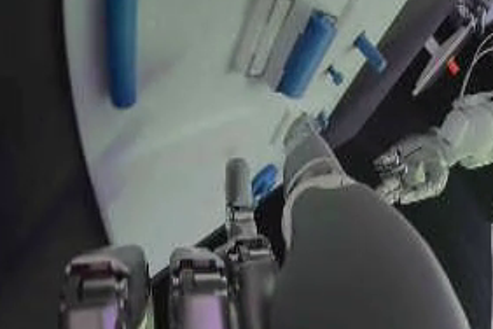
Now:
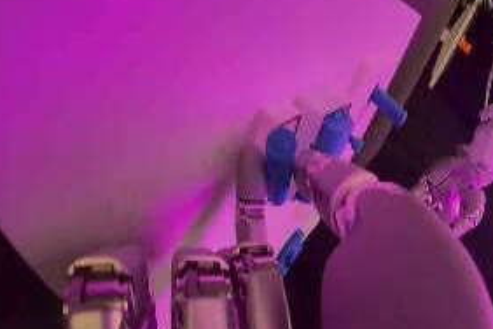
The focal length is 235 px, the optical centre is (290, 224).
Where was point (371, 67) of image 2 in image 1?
[359, 11]
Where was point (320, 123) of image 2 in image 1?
[309, 15]
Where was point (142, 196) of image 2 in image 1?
out of view
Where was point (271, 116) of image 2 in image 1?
out of view
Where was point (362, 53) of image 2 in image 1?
out of view
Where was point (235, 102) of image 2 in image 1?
out of view
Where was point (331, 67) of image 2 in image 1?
out of view
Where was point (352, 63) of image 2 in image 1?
out of view
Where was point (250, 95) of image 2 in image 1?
out of view
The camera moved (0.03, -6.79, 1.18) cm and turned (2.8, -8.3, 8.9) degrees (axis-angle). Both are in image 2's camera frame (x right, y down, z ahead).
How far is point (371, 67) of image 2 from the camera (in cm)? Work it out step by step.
Match in image 1: (359, 11)
Lens distortion: too large to triangulate
Depth by eye ≈ 20.1 cm
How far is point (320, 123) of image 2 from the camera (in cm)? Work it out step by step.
Match in image 1: (309, 15)
Lens distortion: too large to triangulate
Depth by eye ≈ 13.6 cm
